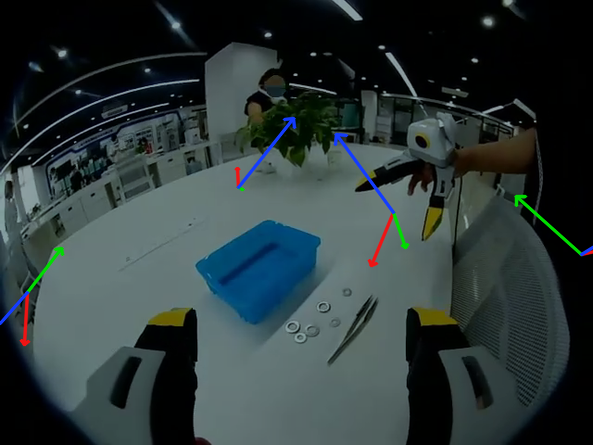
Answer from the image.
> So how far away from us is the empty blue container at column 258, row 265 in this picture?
approx. 0.331 m
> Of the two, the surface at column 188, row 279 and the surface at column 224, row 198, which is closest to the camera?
the surface at column 188, row 279
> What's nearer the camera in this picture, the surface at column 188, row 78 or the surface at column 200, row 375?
the surface at column 200, row 375
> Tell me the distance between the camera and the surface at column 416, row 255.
approx. 0.337 m
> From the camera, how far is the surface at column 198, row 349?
approx. 0.189 m
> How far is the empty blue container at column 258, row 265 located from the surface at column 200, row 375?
approx. 0.210 m
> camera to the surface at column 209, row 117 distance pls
approx. 3.227 m
